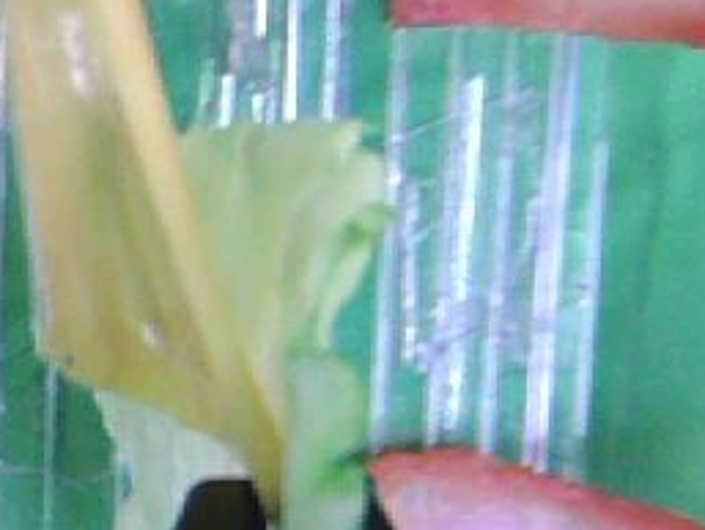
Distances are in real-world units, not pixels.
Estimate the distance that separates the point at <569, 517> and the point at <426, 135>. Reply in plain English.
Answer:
My estimate is 0.067m.
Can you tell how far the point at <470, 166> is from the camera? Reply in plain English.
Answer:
About 0.226m.
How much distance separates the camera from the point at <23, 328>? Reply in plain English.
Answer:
0.192m from the camera.
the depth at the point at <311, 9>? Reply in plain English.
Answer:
That's 0.206m.
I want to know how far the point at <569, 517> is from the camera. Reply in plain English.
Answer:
Its depth is about 0.228m.
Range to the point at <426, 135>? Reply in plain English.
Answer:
I'd estimate 0.221m.
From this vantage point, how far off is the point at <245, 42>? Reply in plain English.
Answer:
The point at <245, 42> sits about 0.202m away.
